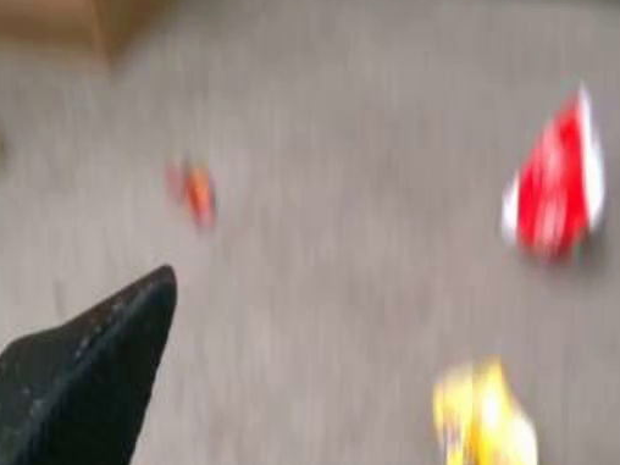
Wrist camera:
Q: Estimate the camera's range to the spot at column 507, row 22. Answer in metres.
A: Somewhere near 0.884 m.
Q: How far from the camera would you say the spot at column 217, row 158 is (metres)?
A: Roughly 0.727 m.
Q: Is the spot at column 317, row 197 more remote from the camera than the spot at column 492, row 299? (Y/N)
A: Y.
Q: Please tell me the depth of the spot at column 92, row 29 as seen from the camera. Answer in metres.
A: Roughly 0.891 m from the viewpoint.
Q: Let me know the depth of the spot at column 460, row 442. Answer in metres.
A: Maybe 0.423 m.
